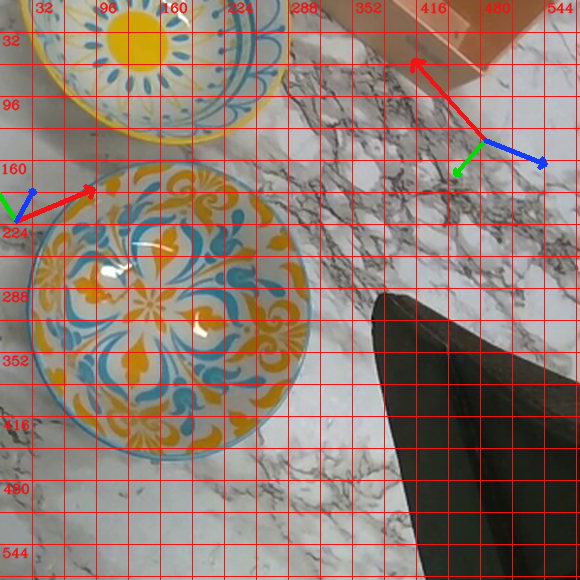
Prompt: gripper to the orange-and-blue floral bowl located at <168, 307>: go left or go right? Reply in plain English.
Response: Going by the photo, left.

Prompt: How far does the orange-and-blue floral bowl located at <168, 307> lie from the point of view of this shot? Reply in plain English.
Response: Estimated at 31.5 centimeters.

